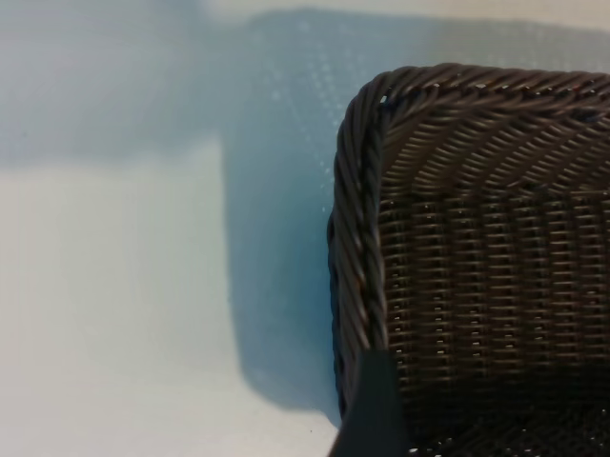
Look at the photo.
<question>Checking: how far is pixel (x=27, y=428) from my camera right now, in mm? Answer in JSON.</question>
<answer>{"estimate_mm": 187}</answer>
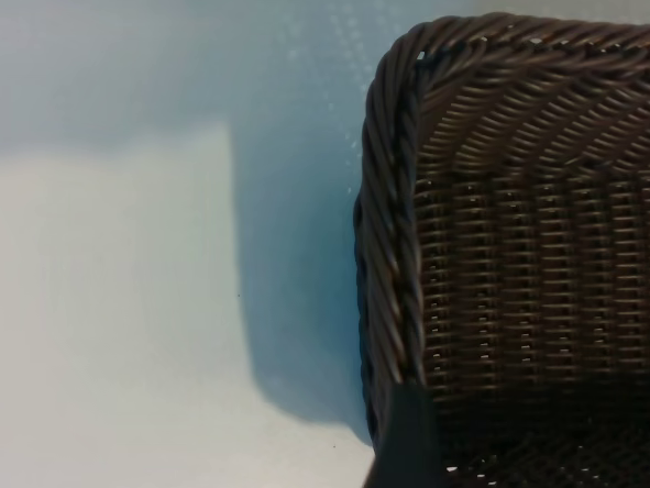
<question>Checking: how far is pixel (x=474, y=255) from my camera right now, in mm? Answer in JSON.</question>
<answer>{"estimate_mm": 226}</answer>
